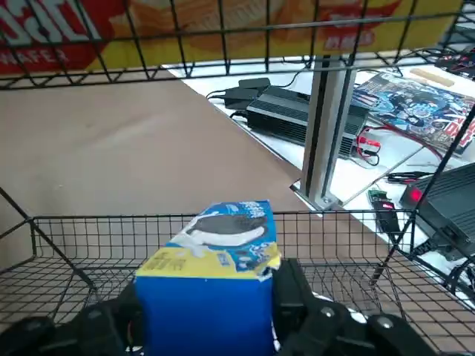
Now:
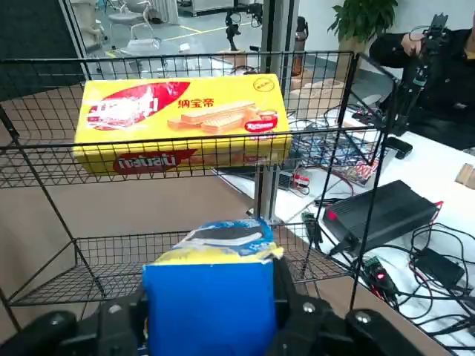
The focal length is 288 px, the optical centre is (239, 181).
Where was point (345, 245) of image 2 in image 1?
[441, 242]
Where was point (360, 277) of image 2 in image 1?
[463, 293]
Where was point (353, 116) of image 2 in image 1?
[437, 64]
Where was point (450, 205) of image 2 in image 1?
out of view
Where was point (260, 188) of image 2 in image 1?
[312, 154]
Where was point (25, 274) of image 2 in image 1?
[7, 253]
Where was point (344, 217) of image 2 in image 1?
[441, 201]
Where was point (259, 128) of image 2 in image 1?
out of view
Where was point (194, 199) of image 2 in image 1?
[221, 167]
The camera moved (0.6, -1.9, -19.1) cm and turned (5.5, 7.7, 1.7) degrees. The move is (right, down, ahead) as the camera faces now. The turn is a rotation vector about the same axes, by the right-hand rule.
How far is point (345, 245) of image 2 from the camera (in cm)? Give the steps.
In image 1: (441, 242)
Lens distortion: small
With the camera's turn undone = (441, 242) rotated by (-5.5, -7.7, -1.7) degrees = (394, 260)
Disparity in x = 394 - 345 = 49 px
Pixels from centre = 394 - 239 = 155 px
Depth = (focal length * move right - pixels from centre * move ahead) / disparity = (288 * 0.6 - 155 * (-19.1)) / 49 = (172.8 - (-2960.5)) / 49 = 3133.3 / 49 = 63.9 cm
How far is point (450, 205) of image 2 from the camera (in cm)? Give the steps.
In image 1: out of view, so can't triangulate
Estimated depth: about 75.9 cm
